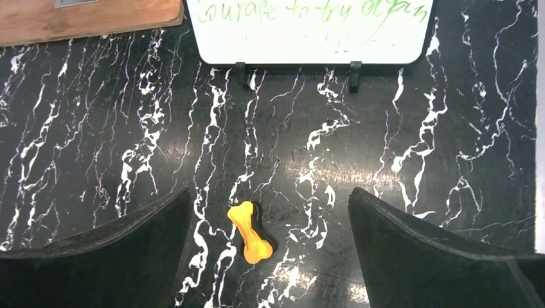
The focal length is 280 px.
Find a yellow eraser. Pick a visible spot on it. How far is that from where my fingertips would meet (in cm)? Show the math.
Where the fingertips would meet: at (258, 189), depth ≈ 14.9 cm
Yellow eraser: at (258, 247), depth ≈ 33.4 cm
Forward = object depth − fingertip depth = 33.4 − 14.9 = 18.5 cm
Right of the fingertips ≈ -1.0 cm
Down from the fingertips ≈ 9.1 cm
Total distance = √(forward² + right² + down²) = √(18.5² + (-1.0)² + 9.1²) = 20.6 cm
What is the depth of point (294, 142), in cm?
37.4
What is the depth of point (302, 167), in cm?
36.5
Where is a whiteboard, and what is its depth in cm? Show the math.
Pixel: (258, 31)
Edge pixels: (195, 32), (425, 32)
Apparent span = 425 − 195 = 230 px
Actual span ≈ 28.7 cm
Distance from the camera = focal length × actual span / apparent span = 280 × 28.7 / 230 = 34.9 cm
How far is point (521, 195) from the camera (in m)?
0.30
